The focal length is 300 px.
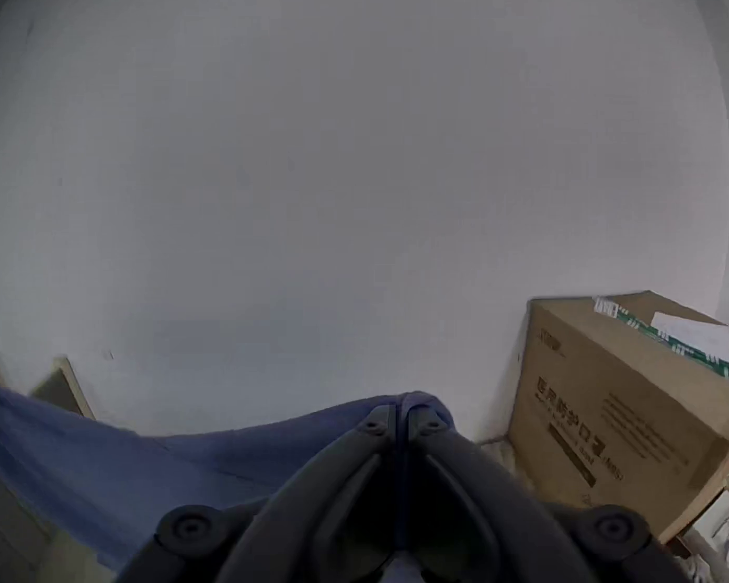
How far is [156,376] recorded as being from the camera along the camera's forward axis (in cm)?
72.2

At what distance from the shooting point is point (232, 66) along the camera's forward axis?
509mm

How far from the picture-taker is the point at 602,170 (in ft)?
1.950

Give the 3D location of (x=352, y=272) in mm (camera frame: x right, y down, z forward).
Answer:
(-27, -43, 663)

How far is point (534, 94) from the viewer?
53.8cm

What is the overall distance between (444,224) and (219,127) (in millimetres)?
556

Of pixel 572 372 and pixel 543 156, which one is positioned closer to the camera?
pixel 572 372

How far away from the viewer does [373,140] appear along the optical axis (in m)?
0.577

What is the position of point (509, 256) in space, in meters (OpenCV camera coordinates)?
(0.354, -0.087, 0.668)

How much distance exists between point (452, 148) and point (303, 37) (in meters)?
0.432

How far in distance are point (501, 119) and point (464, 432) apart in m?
0.894

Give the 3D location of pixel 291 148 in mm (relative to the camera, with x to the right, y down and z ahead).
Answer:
(-162, -301, 577)

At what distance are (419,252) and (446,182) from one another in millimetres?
170

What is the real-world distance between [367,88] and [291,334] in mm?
587

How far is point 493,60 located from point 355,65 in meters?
0.329

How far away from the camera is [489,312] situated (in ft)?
2.339

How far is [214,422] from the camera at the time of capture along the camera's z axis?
77.4 centimetres

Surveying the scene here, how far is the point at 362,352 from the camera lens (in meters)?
0.726

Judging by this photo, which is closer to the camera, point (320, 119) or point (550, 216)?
point (320, 119)

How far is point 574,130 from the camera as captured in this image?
56.3 cm

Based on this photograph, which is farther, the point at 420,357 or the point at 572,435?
the point at 420,357
